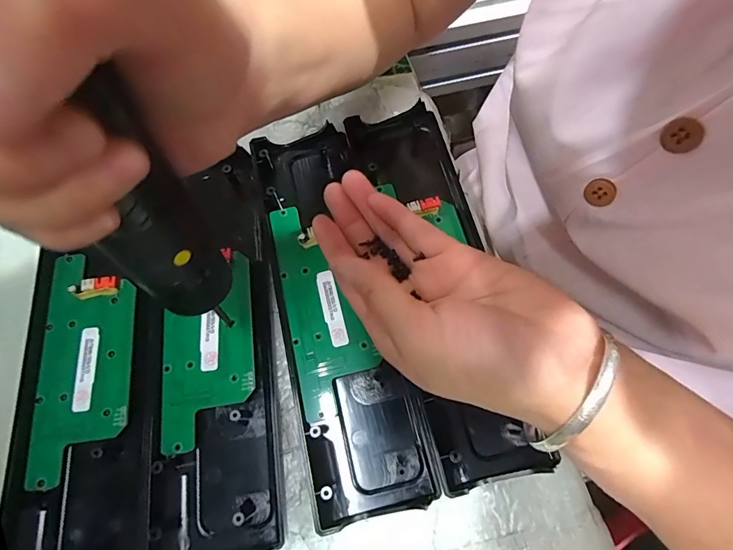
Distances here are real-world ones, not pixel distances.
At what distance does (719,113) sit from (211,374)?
0.845 feet

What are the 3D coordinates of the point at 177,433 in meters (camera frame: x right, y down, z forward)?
(-0.108, 0.090, 0.231)

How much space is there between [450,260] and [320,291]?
0.312 feet

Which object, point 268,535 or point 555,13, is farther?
point 268,535

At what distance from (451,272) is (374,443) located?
0.113m

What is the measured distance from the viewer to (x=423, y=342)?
0.513ft

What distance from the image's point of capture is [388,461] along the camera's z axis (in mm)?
233

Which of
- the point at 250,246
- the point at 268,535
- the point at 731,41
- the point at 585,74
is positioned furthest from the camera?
the point at 250,246

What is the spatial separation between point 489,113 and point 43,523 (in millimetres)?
403

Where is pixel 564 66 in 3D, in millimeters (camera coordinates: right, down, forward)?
(76, -80, 156)

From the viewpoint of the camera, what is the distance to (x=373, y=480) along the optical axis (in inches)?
9.05

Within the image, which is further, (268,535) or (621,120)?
(268,535)

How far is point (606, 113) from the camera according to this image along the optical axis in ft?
0.499

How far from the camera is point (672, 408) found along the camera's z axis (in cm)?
16.0

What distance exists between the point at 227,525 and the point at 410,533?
101mm

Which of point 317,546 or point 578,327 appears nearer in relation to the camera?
point 578,327

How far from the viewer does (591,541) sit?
22.0 cm

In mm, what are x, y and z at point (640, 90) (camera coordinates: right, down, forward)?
(98, -66, 145)

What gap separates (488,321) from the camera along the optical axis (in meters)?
0.154

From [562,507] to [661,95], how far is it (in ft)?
0.688

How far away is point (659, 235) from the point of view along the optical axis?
153 millimetres

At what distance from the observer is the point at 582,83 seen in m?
0.155

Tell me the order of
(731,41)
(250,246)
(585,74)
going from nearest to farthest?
1. (731,41)
2. (585,74)
3. (250,246)
